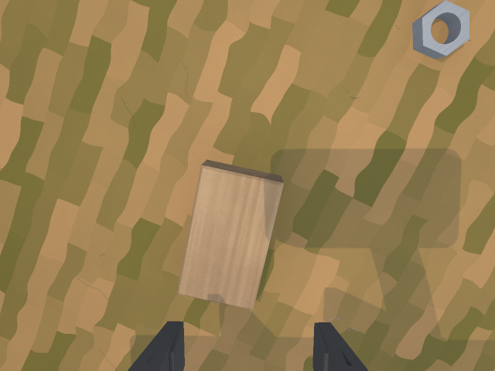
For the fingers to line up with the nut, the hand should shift 8.9 cm to the right.
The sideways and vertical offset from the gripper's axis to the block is 0.9 cm to the left and 2.5 cm up.
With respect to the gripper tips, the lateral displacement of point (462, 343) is 11.4 cm to the right.
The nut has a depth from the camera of 15.5 cm.
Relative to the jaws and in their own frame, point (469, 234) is 11.0 cm to the right, 1.9 cm up and 6.2 cm forward.
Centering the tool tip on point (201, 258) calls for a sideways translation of 2.2 cm to the left.
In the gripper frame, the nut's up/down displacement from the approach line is 11.4 cm up.
